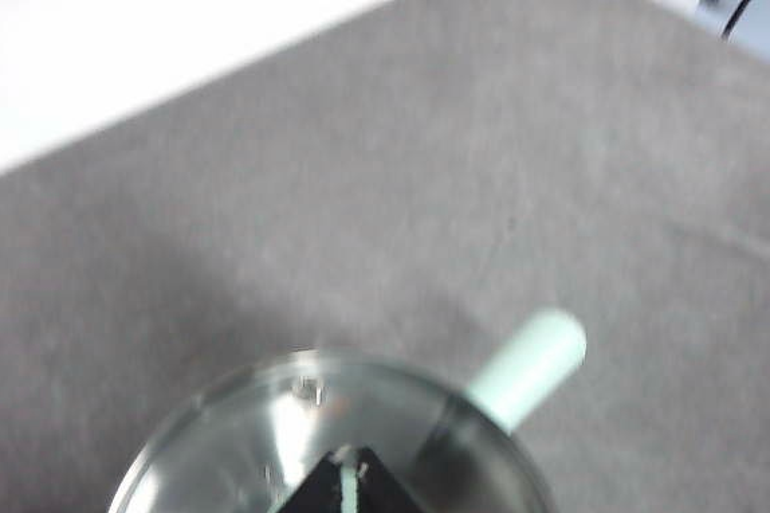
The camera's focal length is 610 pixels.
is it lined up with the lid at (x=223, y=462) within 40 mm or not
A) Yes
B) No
B
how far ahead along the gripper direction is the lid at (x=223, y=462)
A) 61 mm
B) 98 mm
B
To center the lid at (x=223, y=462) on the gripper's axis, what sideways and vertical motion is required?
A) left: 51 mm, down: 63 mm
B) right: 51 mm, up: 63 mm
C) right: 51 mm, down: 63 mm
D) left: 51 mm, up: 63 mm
A
